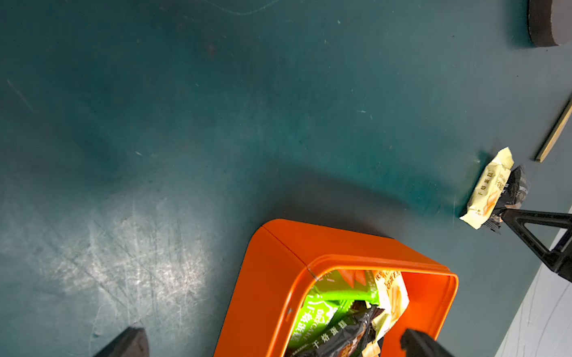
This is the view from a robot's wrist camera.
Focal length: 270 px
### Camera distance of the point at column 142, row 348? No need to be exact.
9 cm from the camera.

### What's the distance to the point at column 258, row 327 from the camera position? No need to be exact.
The depth is 15 cm.

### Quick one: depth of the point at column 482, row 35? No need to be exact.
The depth is 26 cm.

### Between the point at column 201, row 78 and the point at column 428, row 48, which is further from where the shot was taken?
I think the point at column 428, row 48.

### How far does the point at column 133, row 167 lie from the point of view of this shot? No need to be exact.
Roughly 13 cm from the viewpoint.

